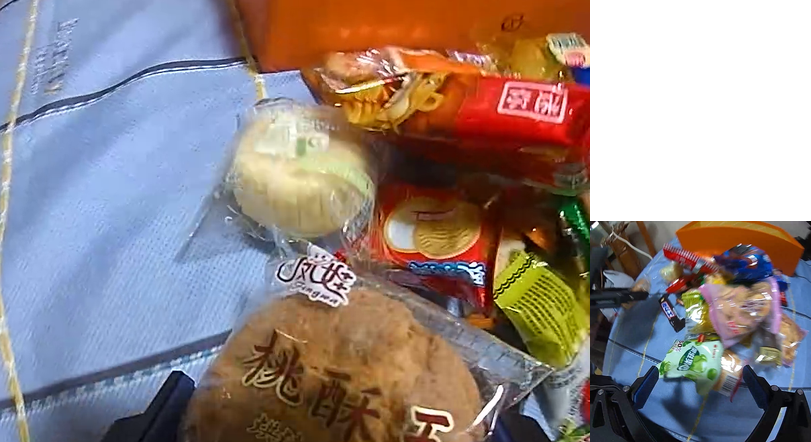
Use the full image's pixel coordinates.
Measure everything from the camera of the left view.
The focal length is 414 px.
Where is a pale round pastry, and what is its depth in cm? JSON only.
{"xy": [299, 182], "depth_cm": 15.5}
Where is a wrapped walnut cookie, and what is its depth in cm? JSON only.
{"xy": [329, 433], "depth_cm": 8.8}
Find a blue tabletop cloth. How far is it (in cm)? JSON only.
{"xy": [94, 164], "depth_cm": 18.4}
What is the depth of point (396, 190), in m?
0.183
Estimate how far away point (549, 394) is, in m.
0.181
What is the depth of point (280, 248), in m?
0.183
